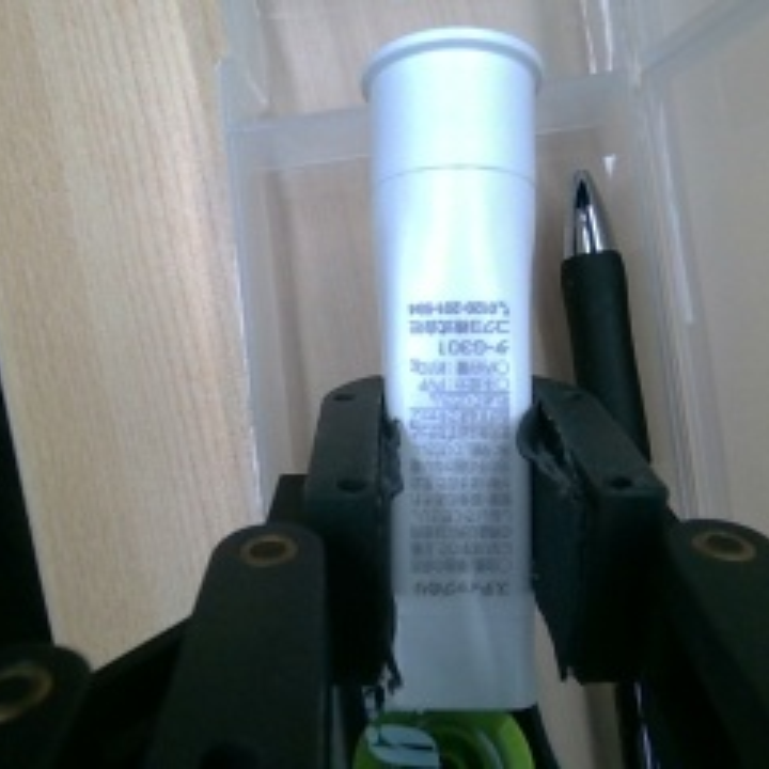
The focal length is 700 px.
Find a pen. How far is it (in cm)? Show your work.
Position in the image: (594, 267)
Endpoints: (570, 320), (627, 312)
Span in pixels = sqrt((627 - 570)**2 + (320 - 312)**2) = 58 px
Real span ~ 1.0 cm
Distance = focal length * real span / span in pixels = 700 * 1.0 / 58 = 12.1 cm
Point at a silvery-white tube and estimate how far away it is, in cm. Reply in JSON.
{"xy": [453, 78], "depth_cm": 8.6}
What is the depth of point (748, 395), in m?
0.132
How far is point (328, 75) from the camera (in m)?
0.139
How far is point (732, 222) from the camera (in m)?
0.133
